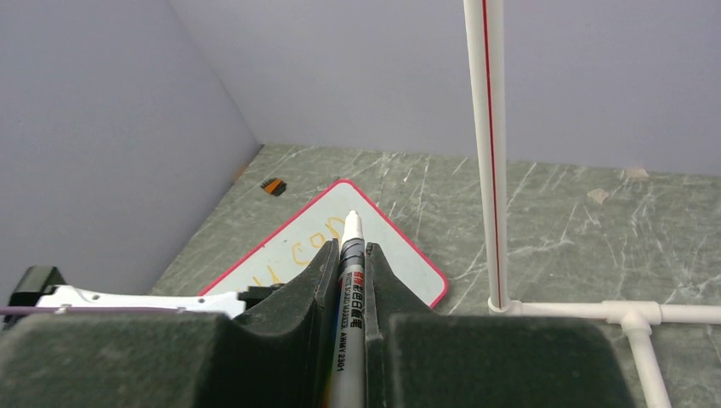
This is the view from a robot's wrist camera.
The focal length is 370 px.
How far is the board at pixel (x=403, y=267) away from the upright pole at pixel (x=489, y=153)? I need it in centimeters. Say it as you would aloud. Thirty-five centimetres.
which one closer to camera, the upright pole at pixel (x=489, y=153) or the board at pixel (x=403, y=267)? The upright pole.
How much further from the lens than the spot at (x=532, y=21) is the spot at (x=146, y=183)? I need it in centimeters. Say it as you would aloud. Twenty-eight centimetres.
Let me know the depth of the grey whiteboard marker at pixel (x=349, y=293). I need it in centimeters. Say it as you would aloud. Eleven centimetres.
